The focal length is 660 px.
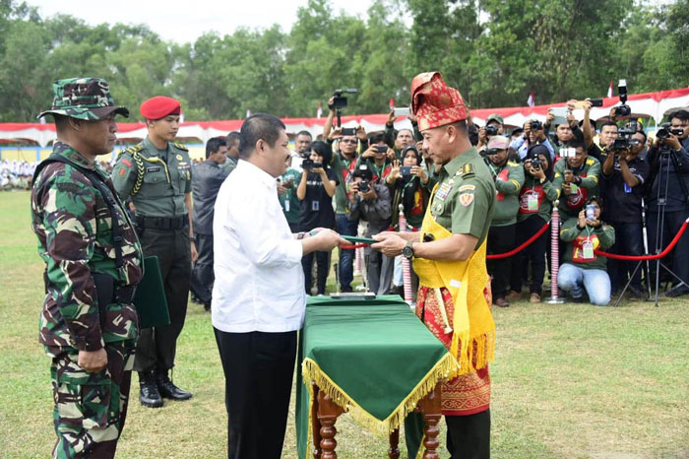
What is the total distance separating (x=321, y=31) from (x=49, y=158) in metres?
60.4

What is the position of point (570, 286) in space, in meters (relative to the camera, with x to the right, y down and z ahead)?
(2.76, 0.69, 8.09)

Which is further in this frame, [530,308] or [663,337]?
[530,308]

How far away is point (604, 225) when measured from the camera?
320 inches

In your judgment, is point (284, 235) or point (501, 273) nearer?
point (284, 235)

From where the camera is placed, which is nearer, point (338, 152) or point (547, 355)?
point (547, 355)

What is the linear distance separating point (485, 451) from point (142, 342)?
2759mm

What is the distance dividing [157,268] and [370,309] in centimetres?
115

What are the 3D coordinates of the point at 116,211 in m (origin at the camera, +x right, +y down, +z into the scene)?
(-1.04, -0.08, 3.02)

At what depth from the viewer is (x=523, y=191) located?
27.3ft

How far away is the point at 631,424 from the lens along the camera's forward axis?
14.6 feet

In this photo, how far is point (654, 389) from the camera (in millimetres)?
5078

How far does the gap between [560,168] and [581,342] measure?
2.66 m

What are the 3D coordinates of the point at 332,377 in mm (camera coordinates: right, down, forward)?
(-53, 633, 2830)

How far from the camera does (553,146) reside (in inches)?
350

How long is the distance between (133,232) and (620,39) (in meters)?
33.8

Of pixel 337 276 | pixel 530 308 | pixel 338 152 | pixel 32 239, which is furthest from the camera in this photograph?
pixel 32 239

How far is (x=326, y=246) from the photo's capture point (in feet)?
10.7

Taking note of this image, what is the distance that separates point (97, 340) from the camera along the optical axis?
111 inches

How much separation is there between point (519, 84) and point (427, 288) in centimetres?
2831

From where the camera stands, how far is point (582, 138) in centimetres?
836

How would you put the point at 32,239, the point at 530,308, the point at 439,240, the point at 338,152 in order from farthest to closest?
the point at 32,239, the point at 338,152, the point at 530,308, the point at 439,240

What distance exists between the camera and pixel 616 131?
8.11 m
